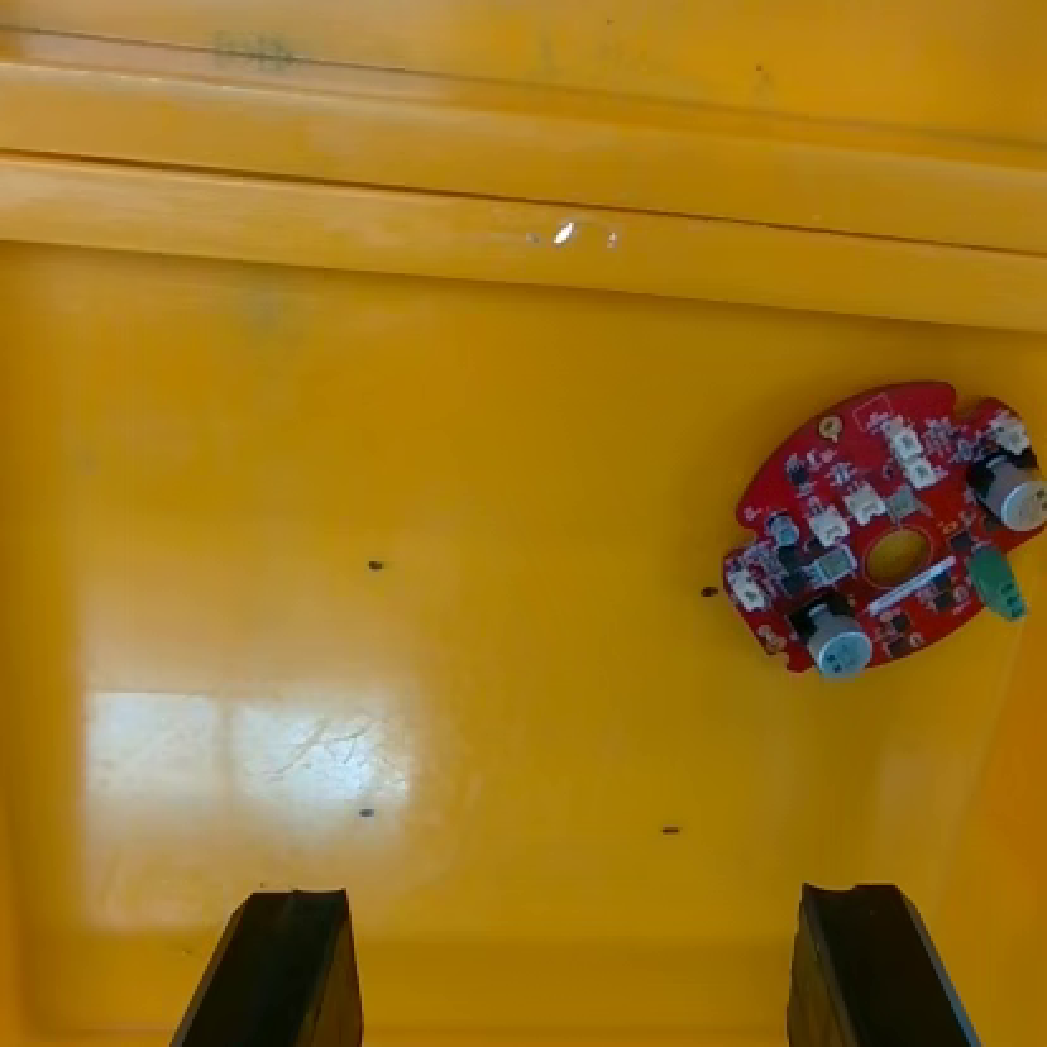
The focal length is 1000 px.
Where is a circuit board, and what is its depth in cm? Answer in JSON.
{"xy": [899, 522], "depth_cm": 27.4}
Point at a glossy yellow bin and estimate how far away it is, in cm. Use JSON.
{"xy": [410, 218], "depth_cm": 18.2}
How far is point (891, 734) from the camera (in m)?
0.31
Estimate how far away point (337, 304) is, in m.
0.25
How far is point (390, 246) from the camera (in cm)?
18.4
